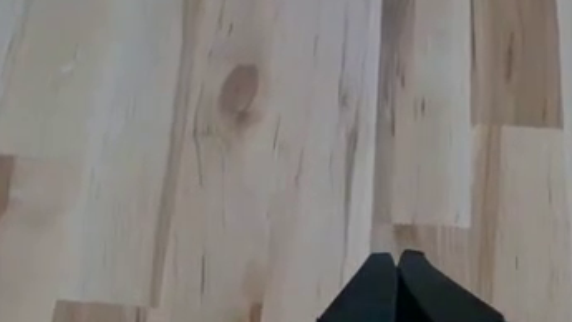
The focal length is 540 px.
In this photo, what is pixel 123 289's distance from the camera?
237mm

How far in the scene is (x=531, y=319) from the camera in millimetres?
215

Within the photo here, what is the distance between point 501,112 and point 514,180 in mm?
33

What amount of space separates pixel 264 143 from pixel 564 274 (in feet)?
0.476

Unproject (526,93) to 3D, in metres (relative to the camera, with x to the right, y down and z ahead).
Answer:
(0.114, -0.032, 0.246)

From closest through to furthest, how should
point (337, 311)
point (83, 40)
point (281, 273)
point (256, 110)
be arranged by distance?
1. point (337, 311)
2. point (281, 273)
3. point (256, 110)
4. point (83, 40)

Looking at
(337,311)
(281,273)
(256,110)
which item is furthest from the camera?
(256,110)

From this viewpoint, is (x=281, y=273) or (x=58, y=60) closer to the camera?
(x=281, y=273)

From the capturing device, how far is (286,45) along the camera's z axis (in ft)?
0.874

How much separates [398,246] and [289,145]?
6.8cm

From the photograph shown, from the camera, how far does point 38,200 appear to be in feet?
0.834

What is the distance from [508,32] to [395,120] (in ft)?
0.241

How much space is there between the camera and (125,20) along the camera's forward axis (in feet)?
0.917

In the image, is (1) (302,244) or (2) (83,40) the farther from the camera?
(2) (83,40)

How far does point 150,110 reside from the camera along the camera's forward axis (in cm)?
26.3

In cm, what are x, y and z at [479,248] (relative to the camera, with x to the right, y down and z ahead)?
(8.5, 3.8, 22.6)

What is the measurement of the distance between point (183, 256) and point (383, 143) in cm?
10.2

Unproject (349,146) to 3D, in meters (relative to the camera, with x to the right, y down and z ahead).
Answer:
(0.030, -0.006, 0.247)

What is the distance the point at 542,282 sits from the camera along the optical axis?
21.8 centimetres

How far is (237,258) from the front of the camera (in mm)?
236

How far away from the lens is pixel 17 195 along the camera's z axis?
0.840ft

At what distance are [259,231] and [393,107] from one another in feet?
0.277
